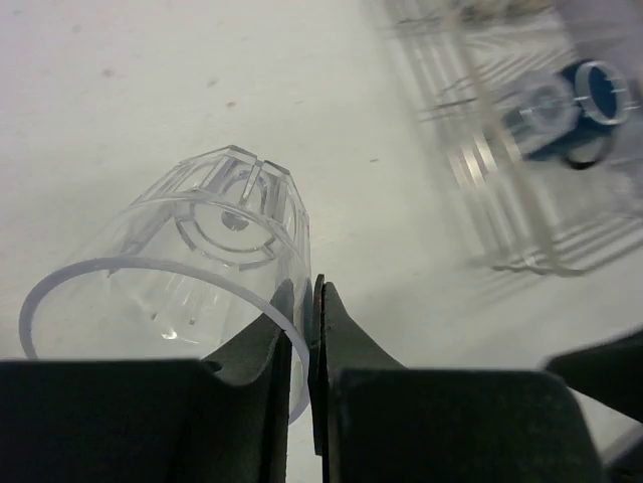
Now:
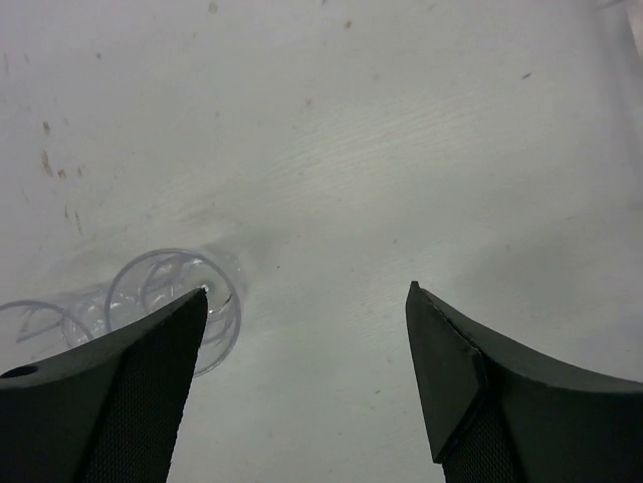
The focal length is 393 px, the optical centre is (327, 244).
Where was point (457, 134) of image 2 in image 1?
[321, 203]
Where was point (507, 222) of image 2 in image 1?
[367, 279]
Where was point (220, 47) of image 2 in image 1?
[110, 110]
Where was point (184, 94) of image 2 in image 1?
[66, 144]
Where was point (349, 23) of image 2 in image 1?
[231, 108]
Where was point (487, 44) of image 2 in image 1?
[342, 138]
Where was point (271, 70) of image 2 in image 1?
[158, 135]
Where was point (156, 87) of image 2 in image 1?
[35, 134]
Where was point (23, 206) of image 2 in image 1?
out of view
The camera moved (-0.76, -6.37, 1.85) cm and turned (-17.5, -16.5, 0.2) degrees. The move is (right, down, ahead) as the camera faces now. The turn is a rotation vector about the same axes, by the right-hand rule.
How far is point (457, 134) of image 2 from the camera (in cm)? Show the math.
In image 1: (321, 203)
Lens distortion: small
Without the rotation = (321, 203) rotated by (17.5, 16.5, -0.2) degrees = (442, 68)
Disparity in y = 68 - 134 = -66 px
Pixels from centre = 68 - 244 = -176 px
Depth = (focal length × move down - pixels from centre × move ahead) / disparity = (393 × (-6.37) - (-176) × 1.85) / (-66) = (-2503.41 - (-325.6)) / (-66) = -2177.81 / (-66) = 33.0 cm
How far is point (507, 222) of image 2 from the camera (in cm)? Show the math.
In image 1: (367, 279)
Lens distortion: small
Without the rotation = (367, 279) rotated by (17.5, 16.5, -0.2) degrees = (491, 154)
Disparity in y = 154 - 222 = -68 px
Pixels from centre = 154 - 244 = -90 px
Depth = (focal length × move down - pixels from centre × move ahead) / disparity = (393 × (-6.37) - (-90) × 1.85) / (-68) = (-2503.41 - (-166.5)) / (-68) = -2336.91 / (-68) = 34.4 cm
